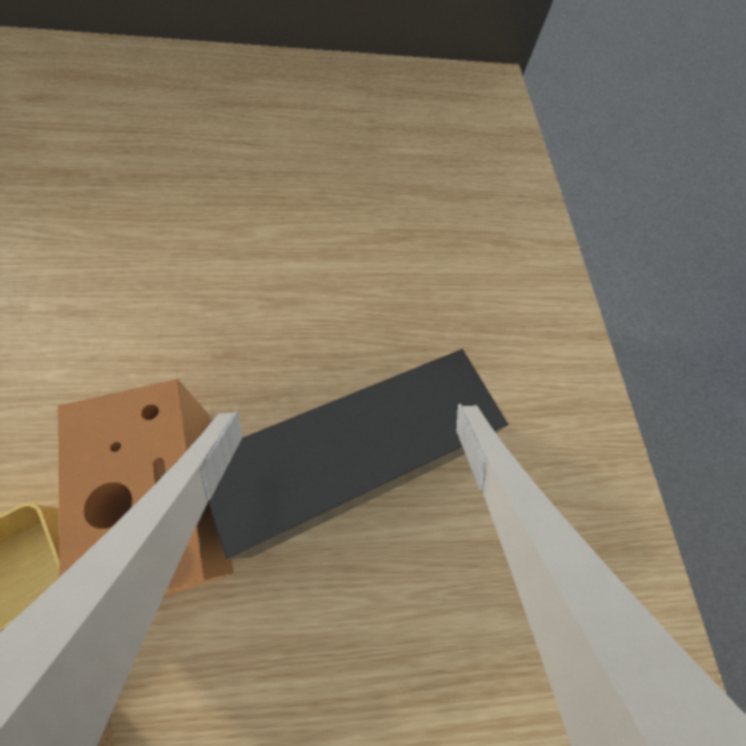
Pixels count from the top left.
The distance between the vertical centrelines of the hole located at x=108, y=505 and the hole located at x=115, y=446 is 3.1 centimeters.
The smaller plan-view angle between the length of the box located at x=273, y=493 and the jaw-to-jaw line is 24°.
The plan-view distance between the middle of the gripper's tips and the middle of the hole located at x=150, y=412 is 11.6 centimeters.
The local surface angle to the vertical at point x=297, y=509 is 90°.
